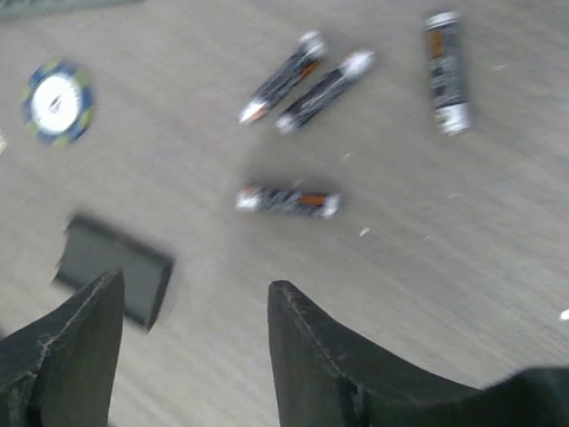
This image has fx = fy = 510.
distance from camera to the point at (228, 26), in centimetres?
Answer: roughly 21.8 cm
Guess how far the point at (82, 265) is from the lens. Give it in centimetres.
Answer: roughly 25.4 cm
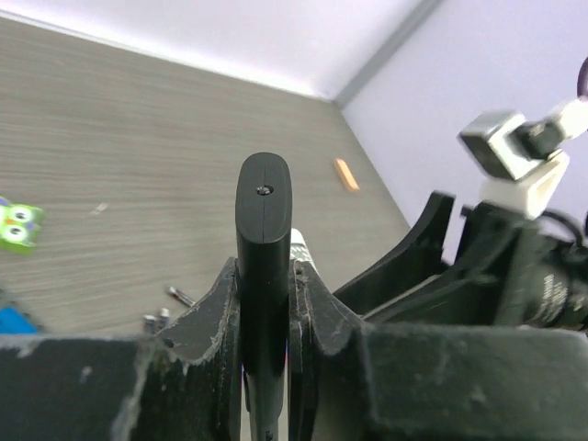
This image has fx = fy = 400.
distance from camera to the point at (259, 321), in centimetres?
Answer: roughly 10.7 cm
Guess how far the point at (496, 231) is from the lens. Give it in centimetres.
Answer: roughly 22.3 cm
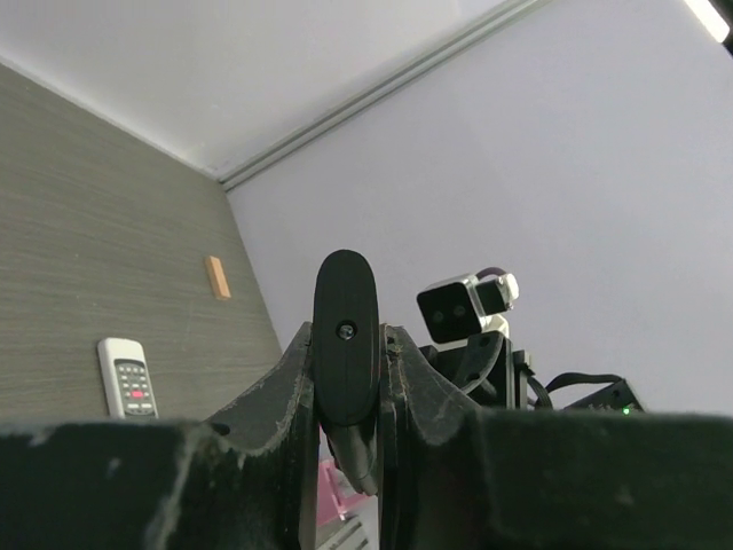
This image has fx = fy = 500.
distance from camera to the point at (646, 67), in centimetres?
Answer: roughly 85.1 cm
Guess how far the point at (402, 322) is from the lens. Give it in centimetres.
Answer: roughly 91.0 cm
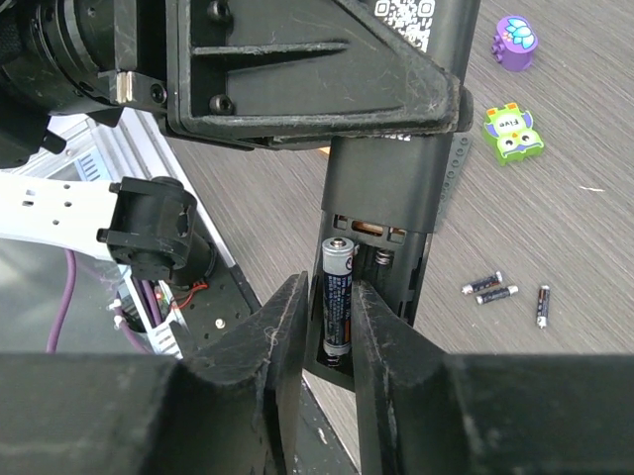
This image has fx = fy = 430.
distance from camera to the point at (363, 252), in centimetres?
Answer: roughly 14.0 cm
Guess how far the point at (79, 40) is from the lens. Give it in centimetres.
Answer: roughly 16.4 cm
